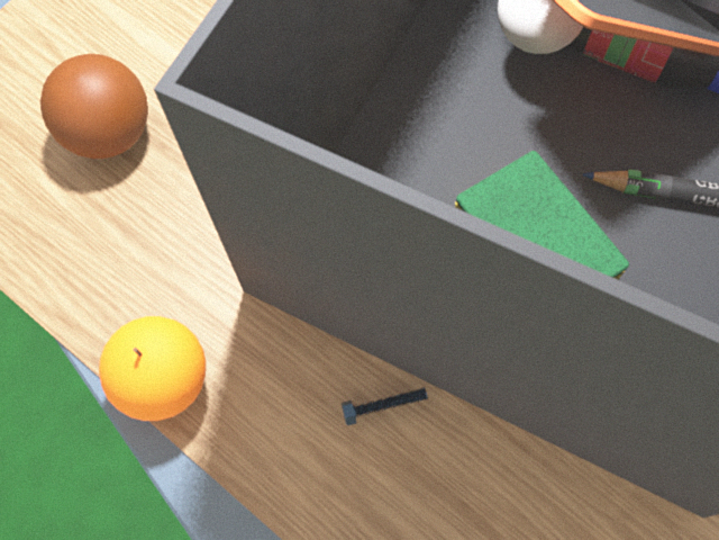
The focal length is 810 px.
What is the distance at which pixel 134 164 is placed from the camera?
547mm

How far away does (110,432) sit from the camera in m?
1.360

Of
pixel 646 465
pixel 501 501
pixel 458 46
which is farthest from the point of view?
pixel 458 46

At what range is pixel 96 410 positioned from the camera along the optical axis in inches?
54.13

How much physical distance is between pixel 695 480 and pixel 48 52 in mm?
504

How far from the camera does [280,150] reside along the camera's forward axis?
300 mm

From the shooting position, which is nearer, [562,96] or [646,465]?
[646,465]

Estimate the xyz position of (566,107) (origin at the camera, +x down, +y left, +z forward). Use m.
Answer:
(-0.111, -0.142, 0.553)

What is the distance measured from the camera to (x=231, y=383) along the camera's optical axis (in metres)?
0.489

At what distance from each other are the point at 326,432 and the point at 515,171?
0.647ft

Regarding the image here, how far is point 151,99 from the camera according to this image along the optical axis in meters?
0.567

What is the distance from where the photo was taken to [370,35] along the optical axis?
50.4 cm

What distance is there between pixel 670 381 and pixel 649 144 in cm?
27.2

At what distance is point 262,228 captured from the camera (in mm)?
388

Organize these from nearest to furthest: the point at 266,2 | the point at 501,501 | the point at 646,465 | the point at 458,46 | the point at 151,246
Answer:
1. the point at 266,2
2. the point at 646,465
3. the point at 501,501
4. the point at 151,246
5. the point at 458,46

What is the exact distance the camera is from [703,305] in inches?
19.61

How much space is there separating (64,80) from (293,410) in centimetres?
24.5

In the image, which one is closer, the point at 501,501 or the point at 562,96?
the point at 501,501

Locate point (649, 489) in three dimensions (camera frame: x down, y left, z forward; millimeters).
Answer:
(124, -164, 457)

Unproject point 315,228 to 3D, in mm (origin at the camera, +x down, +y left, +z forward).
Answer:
(-18, 19, 354)

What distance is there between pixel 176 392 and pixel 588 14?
29.4 centimetres

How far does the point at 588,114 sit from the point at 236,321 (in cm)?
27.4
